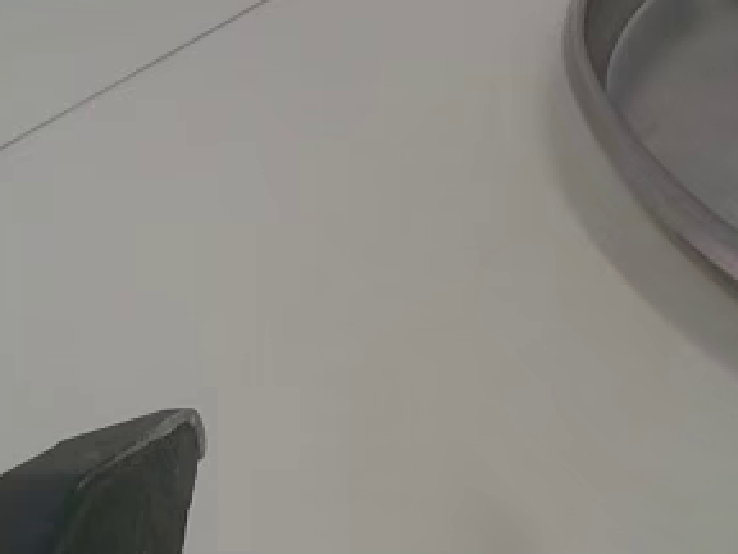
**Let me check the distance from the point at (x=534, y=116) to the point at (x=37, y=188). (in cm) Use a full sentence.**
The estimated distance from the point at (x=37, y=188) to the point at (x=534, y=116) is 15.2 centimeters.

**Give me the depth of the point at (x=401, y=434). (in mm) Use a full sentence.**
The point at (x=401, y=434) is at a depth of 212 millimeters.

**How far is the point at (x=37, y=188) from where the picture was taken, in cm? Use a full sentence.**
Along the camera's viewing axis, the point at (x=37, y=188) is 31.4 centimeters out.

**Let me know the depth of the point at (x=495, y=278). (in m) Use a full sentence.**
In this image, the depth of the point at (x=495, y=278) is roughly 0.232 meters.

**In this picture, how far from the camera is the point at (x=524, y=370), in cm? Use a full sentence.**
The estimated depth of the point at (x=524, y=370) from the camera is 21.2 centimeters.

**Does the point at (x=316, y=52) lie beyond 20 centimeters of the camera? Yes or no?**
Yes

